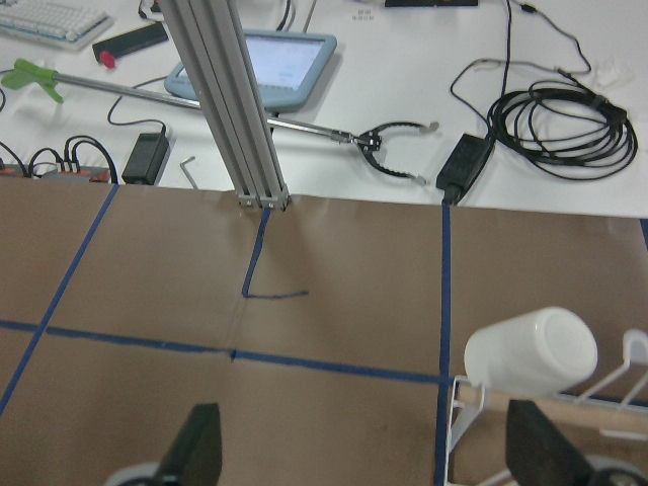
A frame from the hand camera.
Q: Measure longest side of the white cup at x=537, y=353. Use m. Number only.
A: 0.109
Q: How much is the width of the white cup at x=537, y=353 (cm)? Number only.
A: 6.8
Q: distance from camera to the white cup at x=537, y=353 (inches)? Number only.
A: 13.9
